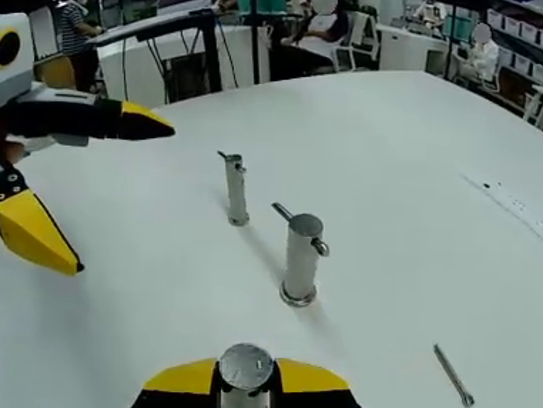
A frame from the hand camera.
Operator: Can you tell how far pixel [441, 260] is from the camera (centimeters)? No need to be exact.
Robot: About 23 cm
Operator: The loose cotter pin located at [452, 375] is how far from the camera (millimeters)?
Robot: About 149 mm
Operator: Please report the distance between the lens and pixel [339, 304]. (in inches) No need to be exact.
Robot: About 8 in
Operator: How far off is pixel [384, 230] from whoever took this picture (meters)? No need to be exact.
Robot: About 0.26 m
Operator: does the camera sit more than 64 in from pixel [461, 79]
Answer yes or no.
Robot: Yes
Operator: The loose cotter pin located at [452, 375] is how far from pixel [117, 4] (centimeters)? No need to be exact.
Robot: About 490 cm
